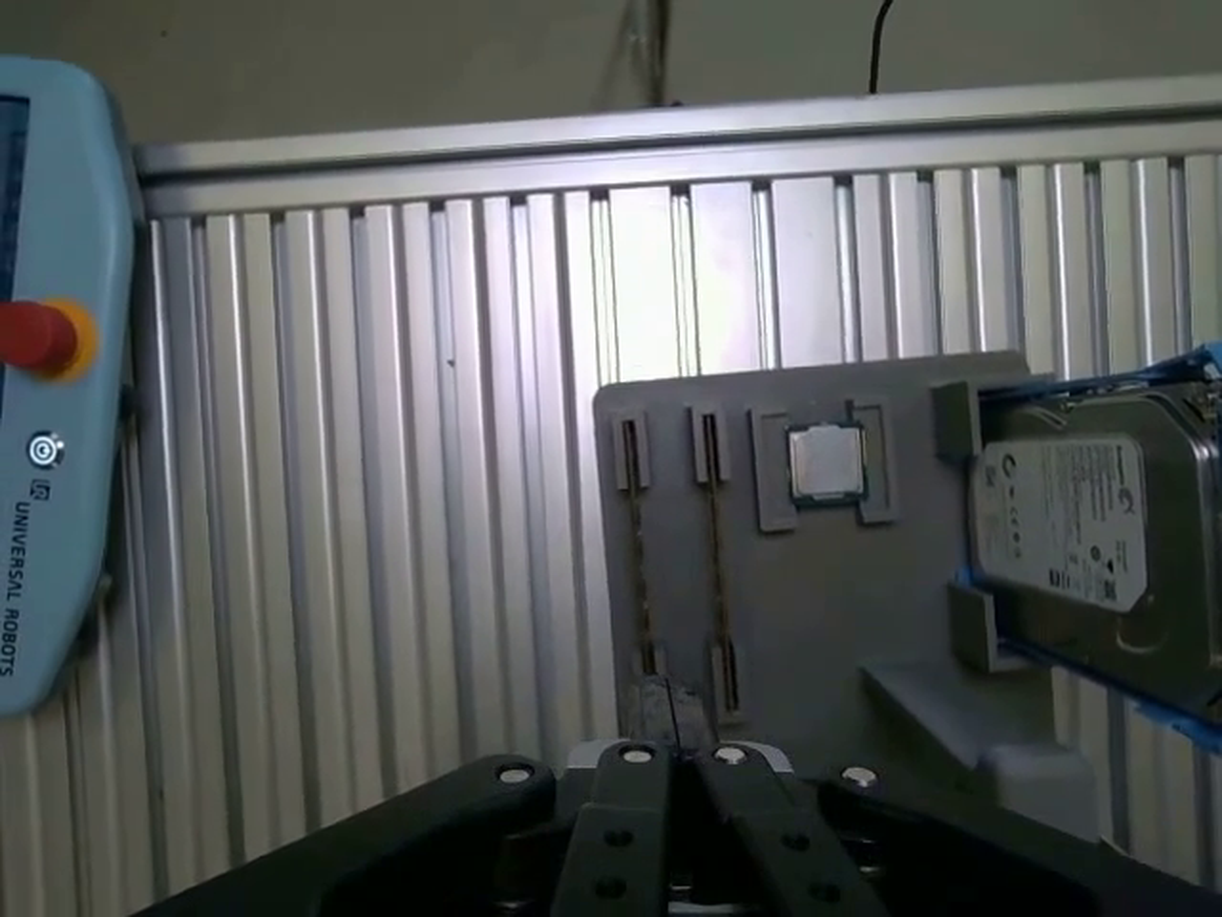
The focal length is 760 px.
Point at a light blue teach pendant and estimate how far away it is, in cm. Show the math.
Position in the image: (48, 381)
Edges: (71, 65), (71, 648)
Size in pixels = 648 - 65 = 583 px
True size ≈ 26.0 cm
Depth = focal length * true size / size in pixels = 760 * 26.0 / 583 = 33.9 cm
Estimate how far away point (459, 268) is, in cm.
36.6
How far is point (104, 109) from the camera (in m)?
0.33
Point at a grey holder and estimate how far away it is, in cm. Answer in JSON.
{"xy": [841, 631], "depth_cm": 35.6}
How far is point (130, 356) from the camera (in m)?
0.35
